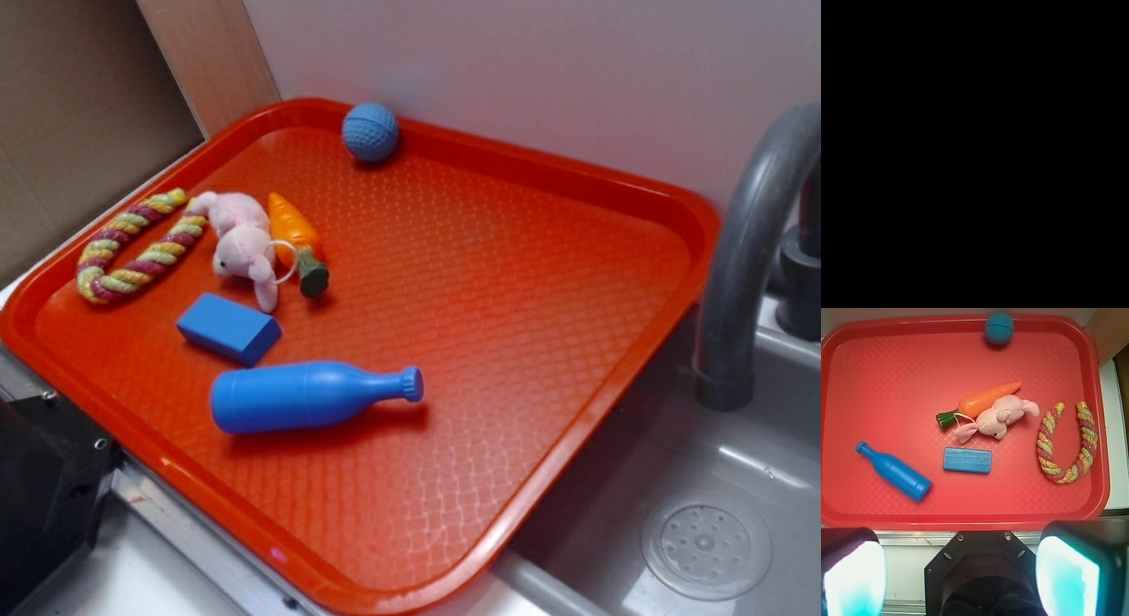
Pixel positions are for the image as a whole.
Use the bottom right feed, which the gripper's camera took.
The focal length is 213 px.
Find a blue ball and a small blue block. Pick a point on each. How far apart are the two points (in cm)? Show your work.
Blue ball: pixel (999, 328), depth ≈ 30.7 cm
Small blue block: pixel (968, 459), depth ≈ 30.8 cm
Difference in the image plane ≈ 20.3 cm
Depth difference = 30.8 − 30.7 = 0.1 cm
Straight-line distance = √(difference in the image plane² + depth difference²) = √(20.3² + 0.1²) = 20.3 cm
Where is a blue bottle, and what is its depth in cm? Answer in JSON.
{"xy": [897, 474], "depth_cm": 29.7}
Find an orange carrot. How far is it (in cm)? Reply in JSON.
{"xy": [986, 402], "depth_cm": 30.4}
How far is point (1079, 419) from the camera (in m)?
0.315
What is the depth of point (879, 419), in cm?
32.8
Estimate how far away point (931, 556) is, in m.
0.316
